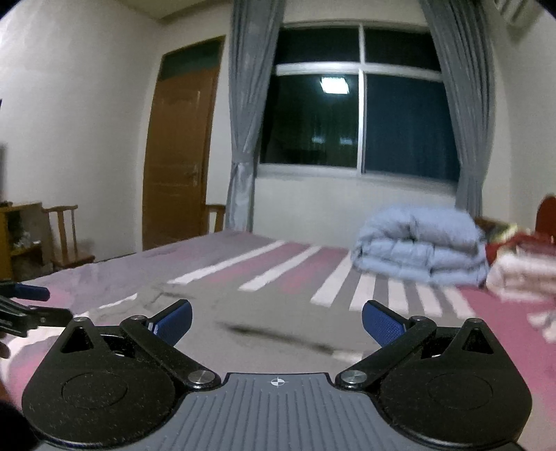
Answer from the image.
Prompt: What depth does the camera see the spot at (452, 312) at, in m?
Response: 0.58

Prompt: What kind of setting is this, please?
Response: An indoor room with tall windows

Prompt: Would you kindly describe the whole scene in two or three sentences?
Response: The view looks across a blurry, pale striped surface towards a white wall with tall dark windows and long grey curtains. A brown wooden door and wooden furniture are on the left, and a pile of puffy light blue bedding is on the right. Two black gripper fingers reach in from the bottom of the picture.

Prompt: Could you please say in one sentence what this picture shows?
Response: It shows a bright room with tall curtained windows, a wooden door and folded pale blue bedding, with black gripper fingers in the foreground.

Prompt: What's the z-distance of the point at (278, 333) from the camera, in m?
Response: 0.51

Prompt: How far apart are the point at (278, 333) and the spot at (275, 36) in real space, point to point, in m?
Response: 2.23

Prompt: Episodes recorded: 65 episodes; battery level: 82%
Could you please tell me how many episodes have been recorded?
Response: 65 episodes

